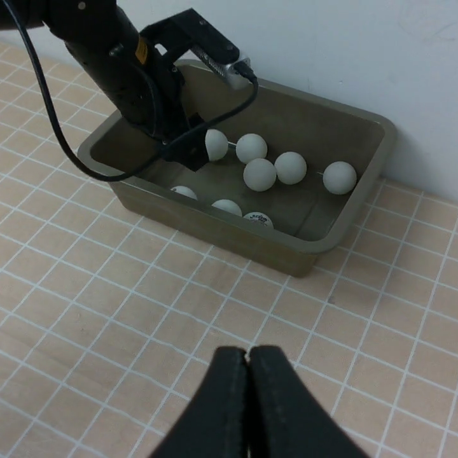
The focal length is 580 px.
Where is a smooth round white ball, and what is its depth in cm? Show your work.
Position in the image: (259, 170)
Opposite edges: (247, 186), (271, 163)
Apparent span = √((271 − 247)² + (186 − 163)²) = 33 px
Real span ≈ 4.0 cm
Depth = focal length × real span ÷ apparent span = 580 × 4.0 ÷ 33 = 70.3 cm
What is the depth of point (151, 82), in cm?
49.0
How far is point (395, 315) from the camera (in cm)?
59.7
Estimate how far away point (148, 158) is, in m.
0.735
